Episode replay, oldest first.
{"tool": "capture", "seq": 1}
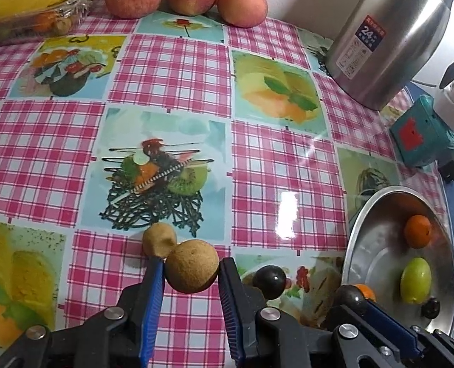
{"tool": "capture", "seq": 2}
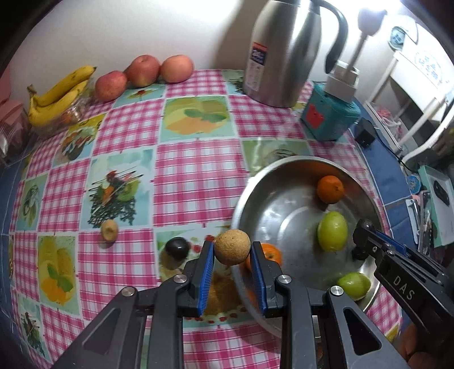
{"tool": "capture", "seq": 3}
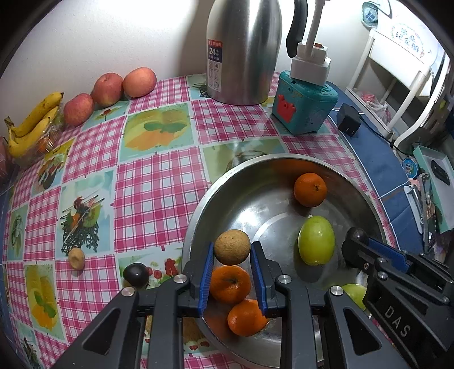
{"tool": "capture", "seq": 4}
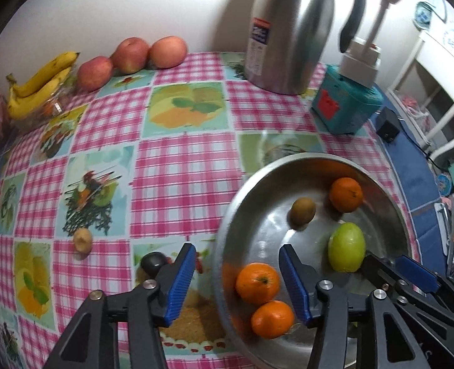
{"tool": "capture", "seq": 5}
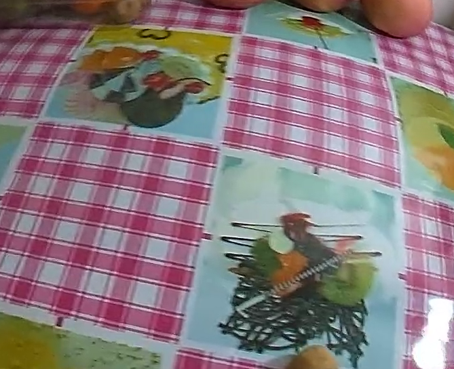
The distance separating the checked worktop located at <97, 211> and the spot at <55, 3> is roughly 20.1 cm.
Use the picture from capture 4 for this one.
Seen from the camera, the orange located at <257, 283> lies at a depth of 13.3 cm.
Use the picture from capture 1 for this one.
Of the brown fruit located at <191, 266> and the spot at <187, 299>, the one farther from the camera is the spot at <187, 299>.
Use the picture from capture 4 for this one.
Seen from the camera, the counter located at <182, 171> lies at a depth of 20.7 cm.
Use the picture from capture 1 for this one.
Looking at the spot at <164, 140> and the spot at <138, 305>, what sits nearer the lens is the spot at <138, 305>.
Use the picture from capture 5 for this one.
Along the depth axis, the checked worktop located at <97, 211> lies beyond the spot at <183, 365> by 4.1 cm.
